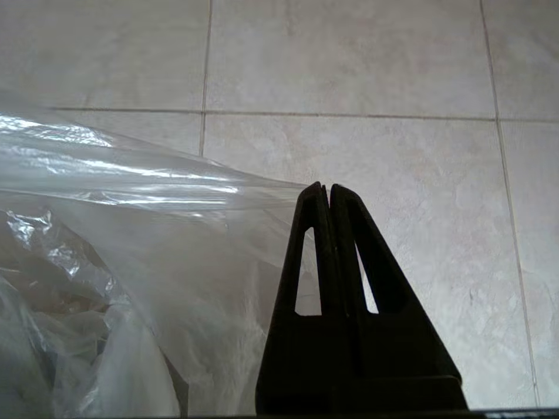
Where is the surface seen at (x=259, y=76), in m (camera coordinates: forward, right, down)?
(0.376, -0.019, -0.130)

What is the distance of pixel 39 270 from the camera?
320mm

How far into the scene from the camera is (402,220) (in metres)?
0.34

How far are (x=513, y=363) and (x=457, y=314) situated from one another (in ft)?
0.20

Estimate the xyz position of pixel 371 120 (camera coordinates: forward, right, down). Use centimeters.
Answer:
(36.4, 8.9, -8.7)

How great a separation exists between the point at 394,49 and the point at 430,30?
0.150ft

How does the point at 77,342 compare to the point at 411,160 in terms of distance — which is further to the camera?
the point at 411,160

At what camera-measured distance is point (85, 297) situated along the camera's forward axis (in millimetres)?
314

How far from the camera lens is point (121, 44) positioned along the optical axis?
0.38 m

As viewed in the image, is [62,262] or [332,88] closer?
[62,262]

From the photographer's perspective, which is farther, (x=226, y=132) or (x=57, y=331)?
(x=226, y=132)

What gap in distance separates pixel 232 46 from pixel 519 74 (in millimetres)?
295

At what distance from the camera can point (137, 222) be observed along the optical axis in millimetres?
329

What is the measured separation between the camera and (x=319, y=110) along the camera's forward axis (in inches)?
14.45

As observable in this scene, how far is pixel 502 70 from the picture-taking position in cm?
37.7

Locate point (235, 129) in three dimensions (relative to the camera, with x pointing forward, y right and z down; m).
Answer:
(0.365, -0.041, -0.075)

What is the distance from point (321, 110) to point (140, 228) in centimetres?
19.7

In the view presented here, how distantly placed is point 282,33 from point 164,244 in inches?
9.38

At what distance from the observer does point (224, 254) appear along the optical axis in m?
0.32

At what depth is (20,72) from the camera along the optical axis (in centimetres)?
37.6

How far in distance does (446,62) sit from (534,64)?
0.310 feet
